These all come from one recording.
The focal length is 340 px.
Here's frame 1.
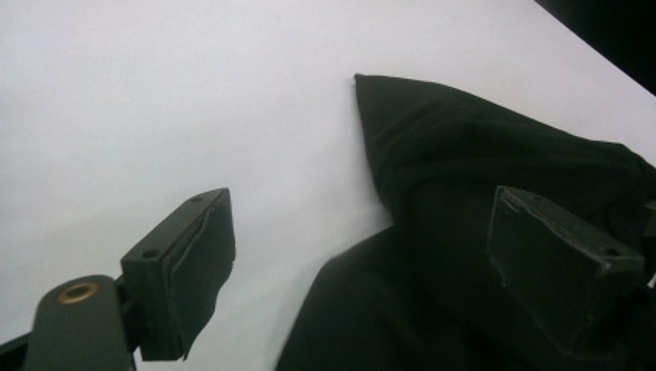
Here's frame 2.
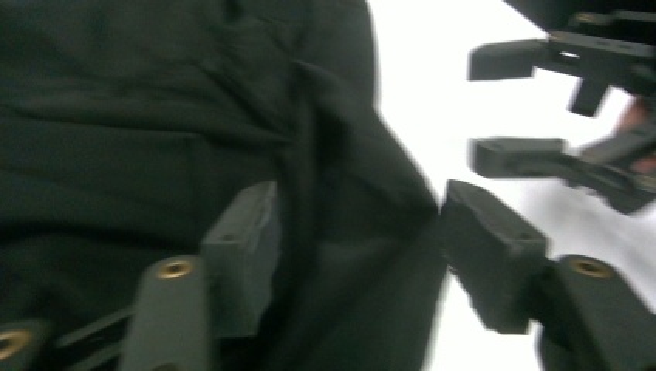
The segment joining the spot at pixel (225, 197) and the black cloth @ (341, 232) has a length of 53 millimeters.
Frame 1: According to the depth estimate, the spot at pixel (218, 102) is 216 millimeters from the camera.
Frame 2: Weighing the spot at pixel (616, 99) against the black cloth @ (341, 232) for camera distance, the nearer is the black cloth @ (341, 232).
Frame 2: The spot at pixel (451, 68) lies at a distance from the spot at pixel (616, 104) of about 200 millimeters.
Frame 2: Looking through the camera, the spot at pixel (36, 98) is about 171 millimeters away.
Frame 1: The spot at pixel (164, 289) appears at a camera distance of 62 millimeters.
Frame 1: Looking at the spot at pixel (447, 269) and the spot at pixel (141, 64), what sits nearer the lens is the spot at pixel (447, 269).
